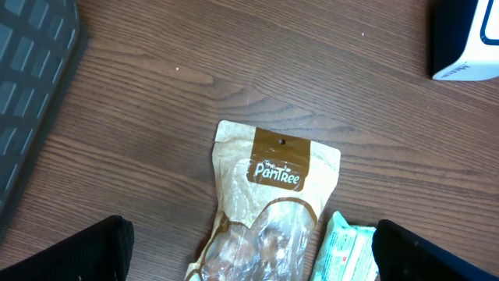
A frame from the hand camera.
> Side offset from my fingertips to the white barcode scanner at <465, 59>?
right 0.242 m
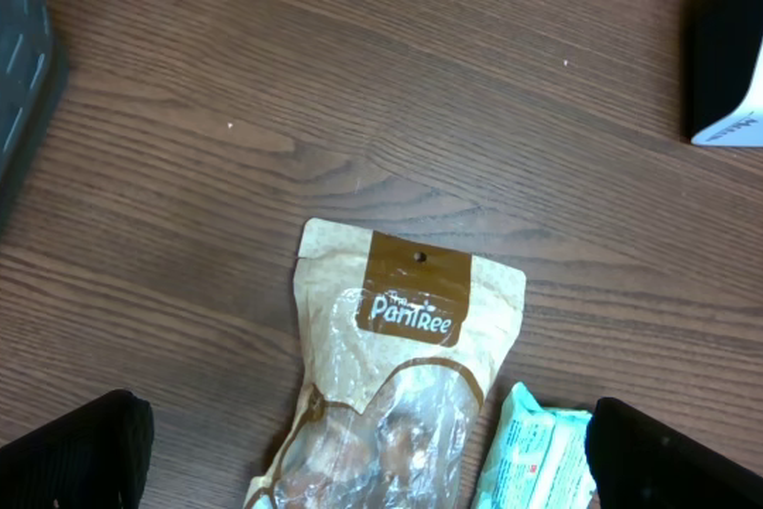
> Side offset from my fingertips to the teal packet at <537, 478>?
right 0.110 m
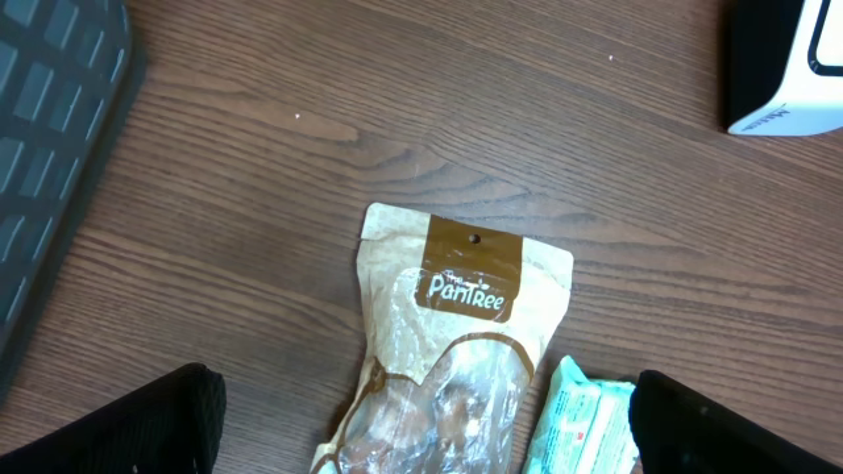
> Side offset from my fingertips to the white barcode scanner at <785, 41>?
right 0.236 m
